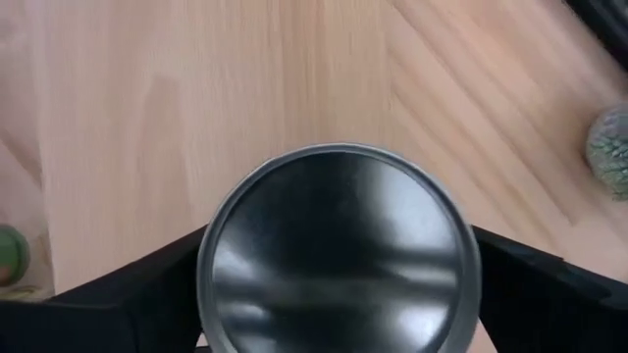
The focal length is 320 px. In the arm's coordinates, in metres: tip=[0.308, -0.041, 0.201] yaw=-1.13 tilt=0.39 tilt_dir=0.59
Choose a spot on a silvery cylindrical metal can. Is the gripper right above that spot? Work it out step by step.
Silvery cylindrical metal can: at (338, 249)
Spot straight below the gripper: (343, 233)
Offset right in the picture ≈ -0.003 m
Offset up in the picture ≈ 0.001 m
Picture right, in the arm's axes = (cos(yaw), sin(yaw)) = (cos(-1.13), sin(-1.13)) = (0.427, -0.904)
Picture up, in the arm's axes = (-sin(yaw), cos(yaw)) = (0.904, 0.427)
Move = offset right × picture right + offset up × picture up = -0.003 × (0.427, -0.904) + 0.001 × (0.904, 0.427) = (0.000, 0.003) m
New position = tip + move = (0.308, -0.041) + (0.000, 0.003) = (0.308, -0.038) m
Distance to move = √(0.000² + 0.003²) = 0.003 m
Lined up (within 0.02 m)? 0.003 < 0.02, so yes
